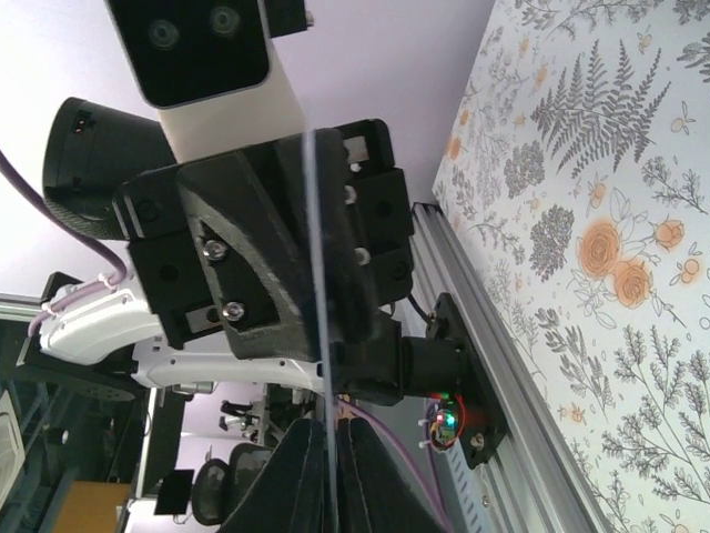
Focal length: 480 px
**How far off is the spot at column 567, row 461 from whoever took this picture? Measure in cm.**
Around 34.8 centimeters

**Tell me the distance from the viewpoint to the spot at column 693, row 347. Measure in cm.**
Around 26.5 centimeters

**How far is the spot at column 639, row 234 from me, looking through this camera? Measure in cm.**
Around 31.1 centimeters

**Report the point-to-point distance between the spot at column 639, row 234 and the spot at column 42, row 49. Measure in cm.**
Around 65.8 centimeters

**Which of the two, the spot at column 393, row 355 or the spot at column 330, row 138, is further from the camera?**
The spot at column 393, row 355

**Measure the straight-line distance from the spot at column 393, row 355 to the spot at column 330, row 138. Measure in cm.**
Around 35.0 centimeters

